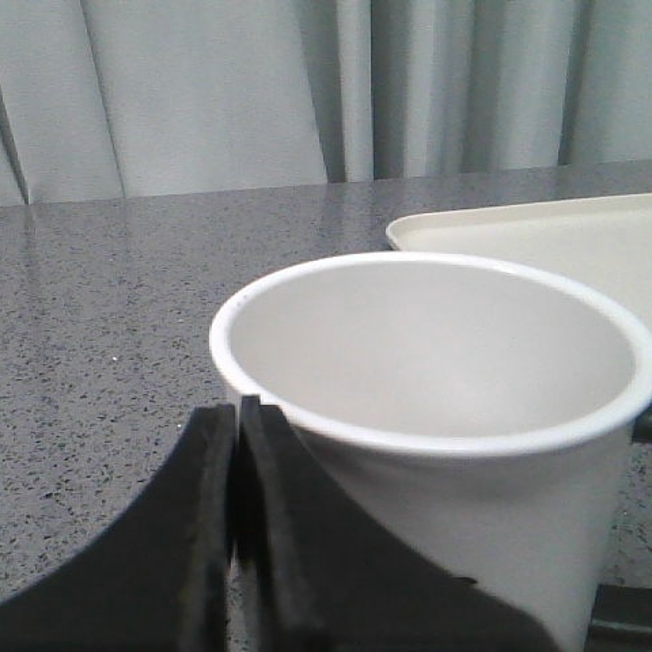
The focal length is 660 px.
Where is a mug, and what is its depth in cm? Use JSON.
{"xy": [469, 393], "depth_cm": 18.1}
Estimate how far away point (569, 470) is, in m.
0.112
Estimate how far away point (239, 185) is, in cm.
61.4
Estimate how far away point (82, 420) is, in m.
0.281
